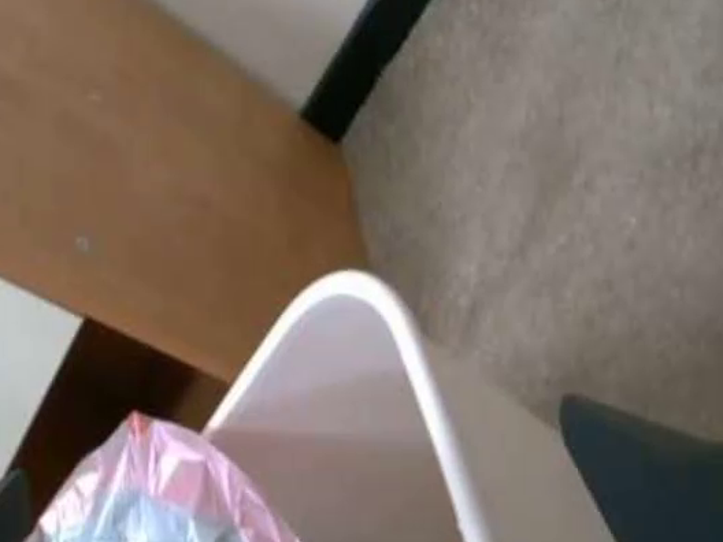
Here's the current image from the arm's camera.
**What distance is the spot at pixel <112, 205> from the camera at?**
0.434 metres

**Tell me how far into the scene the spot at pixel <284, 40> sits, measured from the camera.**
0.676 metres

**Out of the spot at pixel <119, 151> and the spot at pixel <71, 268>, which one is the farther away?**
the spot at pixel <119, 151>

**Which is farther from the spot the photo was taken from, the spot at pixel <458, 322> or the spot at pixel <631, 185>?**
the spot at pixel <458, 322>

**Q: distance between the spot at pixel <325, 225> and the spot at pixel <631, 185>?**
0.262 metres

